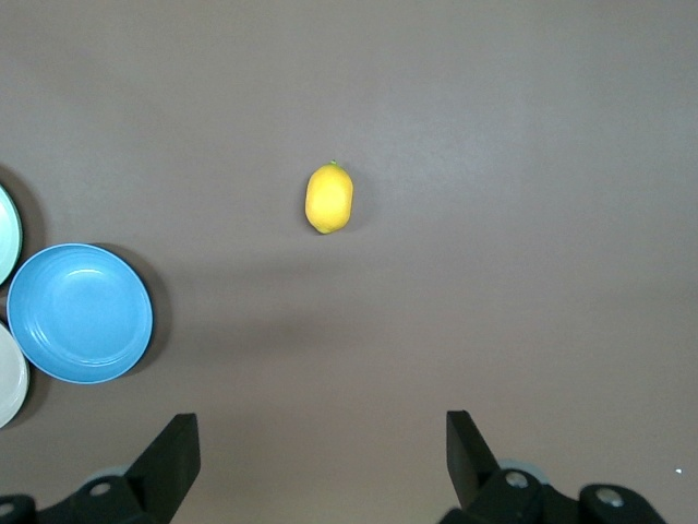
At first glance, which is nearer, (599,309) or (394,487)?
(599,309)

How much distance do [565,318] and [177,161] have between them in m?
0.581

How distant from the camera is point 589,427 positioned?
2.034 ft

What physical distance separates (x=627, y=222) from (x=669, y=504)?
0.440 m

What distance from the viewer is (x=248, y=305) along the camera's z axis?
59.5 cm

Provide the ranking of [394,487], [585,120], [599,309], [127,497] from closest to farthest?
[127,497]
[585,120]
[599,309]
[394,487]

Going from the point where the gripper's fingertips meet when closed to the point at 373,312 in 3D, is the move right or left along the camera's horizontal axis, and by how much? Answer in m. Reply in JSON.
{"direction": "right", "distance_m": 0.042}

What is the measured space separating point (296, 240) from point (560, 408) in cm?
45.6

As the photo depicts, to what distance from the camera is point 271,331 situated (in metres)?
0.601

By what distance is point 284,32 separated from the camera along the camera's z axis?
1.779 ft

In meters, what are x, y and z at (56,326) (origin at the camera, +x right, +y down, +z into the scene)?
(-0.415, 0.089, 0.587)

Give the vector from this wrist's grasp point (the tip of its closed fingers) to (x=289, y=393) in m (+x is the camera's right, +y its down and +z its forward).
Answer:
(-0.080, 0.129, 0.450)

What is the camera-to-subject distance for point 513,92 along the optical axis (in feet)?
1.809

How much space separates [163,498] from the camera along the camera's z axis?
0.120 metres

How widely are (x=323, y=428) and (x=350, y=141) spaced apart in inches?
16.24

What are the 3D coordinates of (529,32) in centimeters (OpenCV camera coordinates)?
(23.0, -29.9, 54.0)

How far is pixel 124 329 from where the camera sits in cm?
58.8

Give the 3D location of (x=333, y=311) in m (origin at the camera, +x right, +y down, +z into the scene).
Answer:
(-0.026, 0.067, 0.596)

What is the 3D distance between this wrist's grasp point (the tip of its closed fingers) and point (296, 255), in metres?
0.432

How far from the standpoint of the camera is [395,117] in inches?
21.95

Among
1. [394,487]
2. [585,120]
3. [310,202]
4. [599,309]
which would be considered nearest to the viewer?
[310,202]

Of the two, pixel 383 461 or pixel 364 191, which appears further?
pixel 383 461

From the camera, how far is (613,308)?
593mm

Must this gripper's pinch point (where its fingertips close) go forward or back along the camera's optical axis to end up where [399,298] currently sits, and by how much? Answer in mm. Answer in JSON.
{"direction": "forward", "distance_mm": 429}

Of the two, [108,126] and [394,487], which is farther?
[394,487]

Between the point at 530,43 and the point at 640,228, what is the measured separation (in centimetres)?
29.2

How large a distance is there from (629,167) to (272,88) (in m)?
0.491
